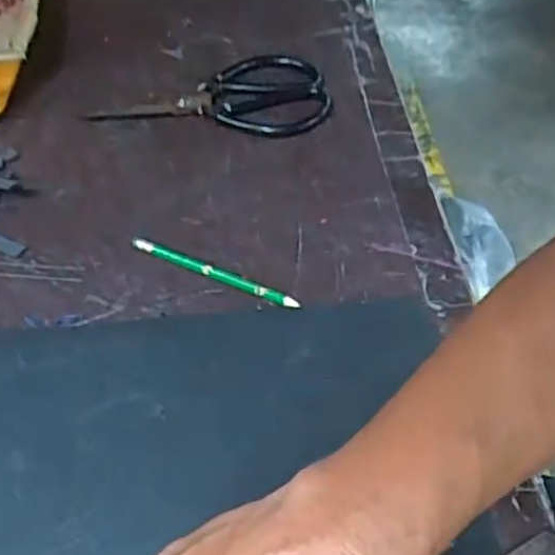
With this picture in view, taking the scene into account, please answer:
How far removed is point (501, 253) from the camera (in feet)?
4.570

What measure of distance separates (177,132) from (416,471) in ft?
1.478

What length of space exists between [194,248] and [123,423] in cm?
16.2

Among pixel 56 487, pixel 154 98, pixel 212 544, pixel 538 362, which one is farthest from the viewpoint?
pixel 154 98

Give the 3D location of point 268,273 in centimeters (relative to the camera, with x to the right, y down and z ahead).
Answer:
(-0.7, -0.3, 51.9)

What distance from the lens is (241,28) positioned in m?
0.711

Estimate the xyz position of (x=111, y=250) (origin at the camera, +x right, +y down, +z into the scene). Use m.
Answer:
(-0.128, -0.021, 0.535)

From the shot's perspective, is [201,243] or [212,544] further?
[201,243]

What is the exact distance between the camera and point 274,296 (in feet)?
1.637

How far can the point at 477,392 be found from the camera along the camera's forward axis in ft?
0.939

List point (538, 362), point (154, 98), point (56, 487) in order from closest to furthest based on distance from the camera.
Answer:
point (538, 362), point (56, 487), point (154, 98)

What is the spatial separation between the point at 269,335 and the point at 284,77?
31.0 cm

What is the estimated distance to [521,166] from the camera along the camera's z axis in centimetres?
185.1

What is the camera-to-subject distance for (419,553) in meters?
0.239

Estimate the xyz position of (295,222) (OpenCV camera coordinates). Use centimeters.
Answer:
(1.4, -4.2, 55.1)

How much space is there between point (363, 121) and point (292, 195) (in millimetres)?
124

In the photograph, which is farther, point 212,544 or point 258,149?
point 258,149

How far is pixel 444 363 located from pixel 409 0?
2397mm

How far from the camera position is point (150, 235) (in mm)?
544

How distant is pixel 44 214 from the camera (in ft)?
1.843

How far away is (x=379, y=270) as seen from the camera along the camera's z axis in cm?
52.1

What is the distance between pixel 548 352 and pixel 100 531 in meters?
0.255

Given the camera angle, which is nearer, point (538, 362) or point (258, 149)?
point (538, 362)
